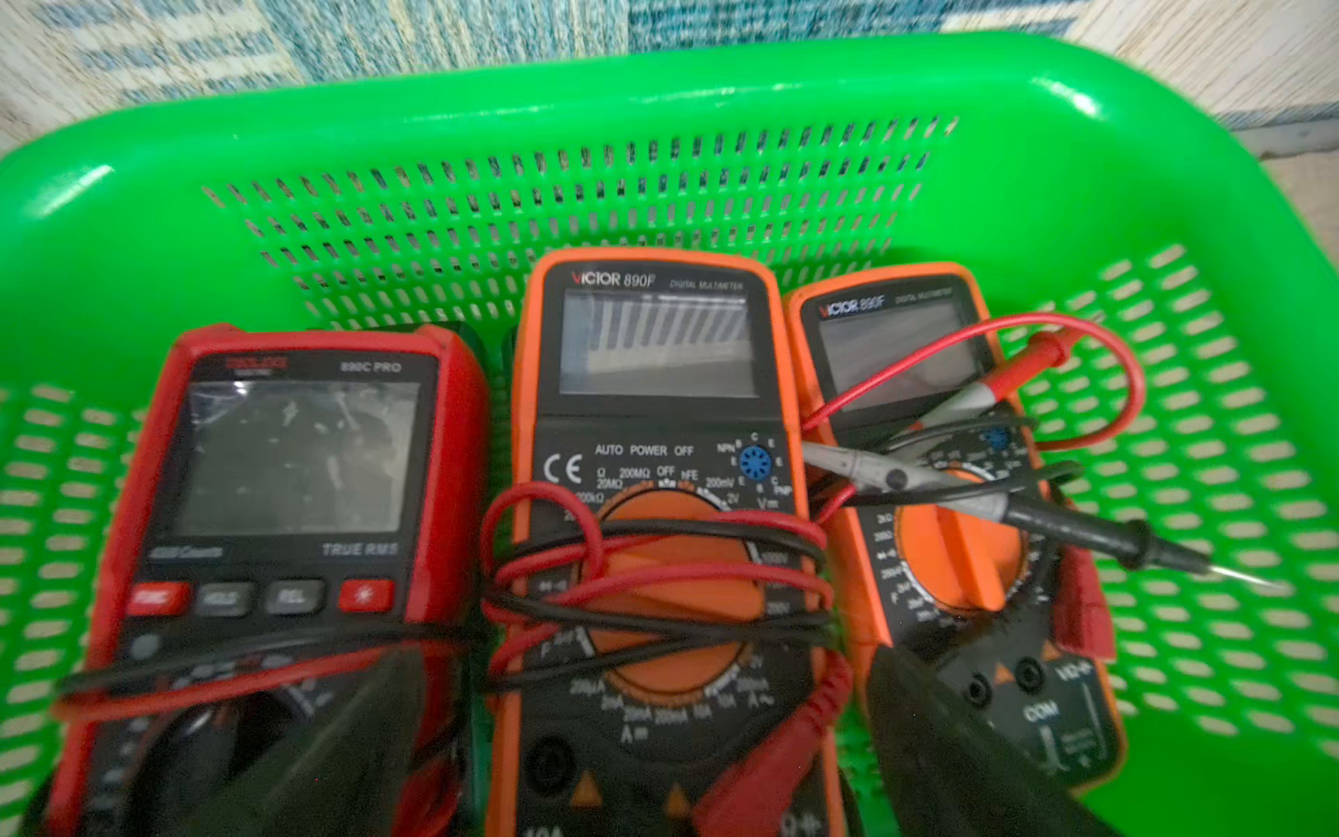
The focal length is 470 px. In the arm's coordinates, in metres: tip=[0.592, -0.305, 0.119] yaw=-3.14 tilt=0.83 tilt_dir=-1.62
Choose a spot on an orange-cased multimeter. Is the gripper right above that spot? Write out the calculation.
Orange-cased multimeter: pixel (653, 396)
Going straight down, the gripper lands at: (647, 670)
Error right in the picture ≈ 0.001 m
Error up in the picture ≈ 0.059 m
Picture right, in the arm's axes = (cos(yaw), sin(yaw)) = (cos(-3.14), sin(-3.14)) = (-1.000, -0.002)
Picture up, in the arm's axes = (-sin(yaw), cos(yaw)) = (0.002, -1.000)
Move = error right × picture right + error up × picture up = 0.001 × (-1.000, -0.002) + 0.059 × (0.002, -1.000) = (-0.001, -0.059) m
Goal = tip + move = (0.592, -0.305) + (-0.001, -0.059) = (0.591, -0.364) m
Length of the move = √((-0.001)² + (-0.059)²) = 0.059 m
Lined up (within 0.02 m)? 0.059 ≥ 0.02, so no
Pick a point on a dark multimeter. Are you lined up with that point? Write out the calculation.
Dark multimeter: pixel (304, 492)
Going straight down, the gripper lands at: (647, 670)
Error right in the picture ≈ -0.080 m
Error up in the picture ≈ 0.035 m
Picture right, in the arm's axes = (cos(yaw), sin(yaw)) = (cos(-3.14), sin(-3.14)) = (-1.000, -0.002)
Picture up, in the arm's axes = (-sin(yaw), cos(yaw)) = (0.002, -1.000)
Move = error right × picture right + error up × picture up = -0.080 × (-1.000, -0.002) + 0.035 × (0.002, -1.000) = (0.080, -0.035) m
Goal = tip + move = (0.592, -0.305) + (0.080, -0.035) = (0.672, -0.340) m
Length of the move = √(0.080² + (-0.035)²) = 0.087 m
Lined up (within 0.02 m)? 0.087 ≥ 0.02, so no
